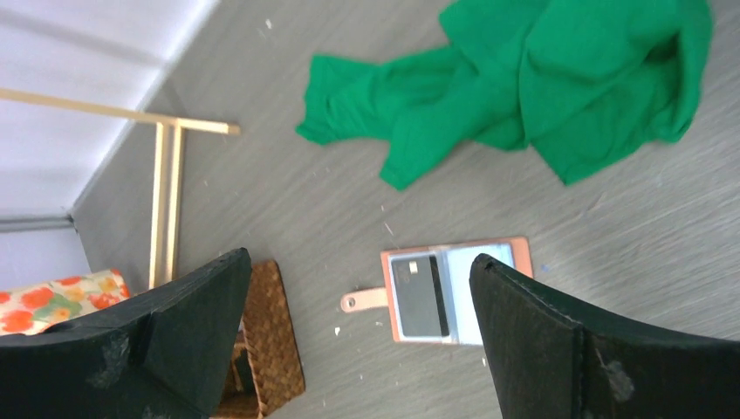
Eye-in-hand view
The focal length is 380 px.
How far are the fingers' ends from the basket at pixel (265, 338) (centimetres)?
About 37.7 cm.
